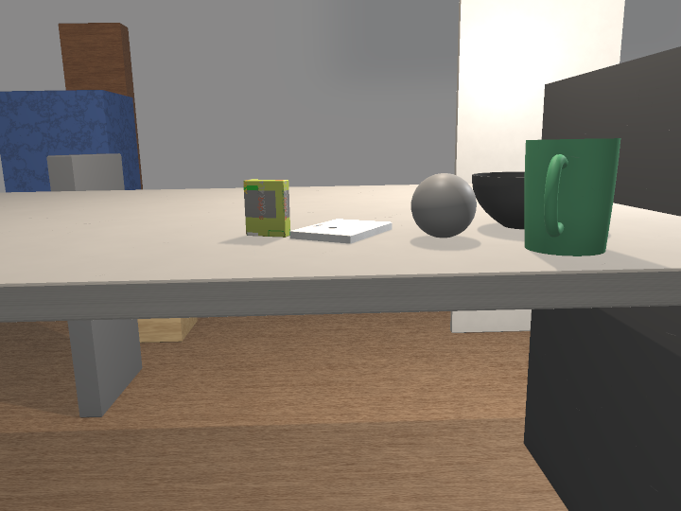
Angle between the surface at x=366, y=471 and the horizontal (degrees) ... 0
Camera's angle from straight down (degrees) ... 78
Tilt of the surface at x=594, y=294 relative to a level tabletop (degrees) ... 90
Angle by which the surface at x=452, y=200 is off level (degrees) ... 74
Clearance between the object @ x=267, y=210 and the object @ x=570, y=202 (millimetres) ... 241
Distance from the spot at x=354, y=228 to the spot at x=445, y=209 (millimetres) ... 105
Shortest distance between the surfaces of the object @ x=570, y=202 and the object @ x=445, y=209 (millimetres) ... 51
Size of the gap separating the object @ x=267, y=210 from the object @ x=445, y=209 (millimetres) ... 132
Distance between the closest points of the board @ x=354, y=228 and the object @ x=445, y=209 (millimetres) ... 42
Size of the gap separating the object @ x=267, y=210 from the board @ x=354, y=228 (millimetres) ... 9
